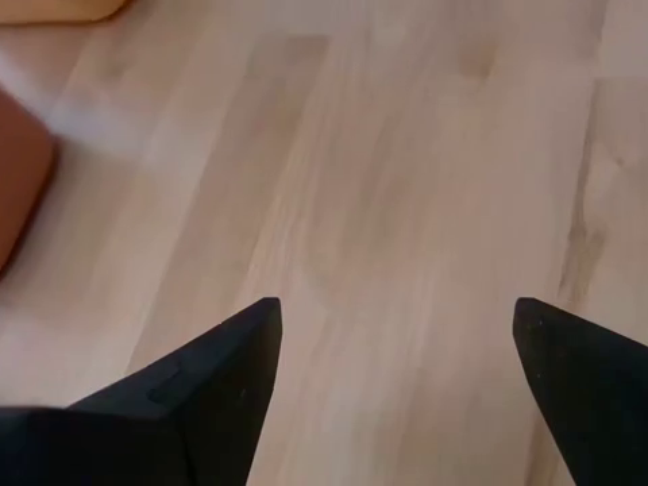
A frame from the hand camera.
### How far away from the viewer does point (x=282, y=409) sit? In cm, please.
19.0 centimeters.

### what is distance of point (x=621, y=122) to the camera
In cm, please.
18.1 centimeters.

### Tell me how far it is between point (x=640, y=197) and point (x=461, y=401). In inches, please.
4.4 inches.

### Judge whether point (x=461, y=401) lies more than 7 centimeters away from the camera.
Yes.

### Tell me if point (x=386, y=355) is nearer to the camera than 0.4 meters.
Yes.

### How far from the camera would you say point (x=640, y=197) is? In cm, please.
16.9 centimeters.

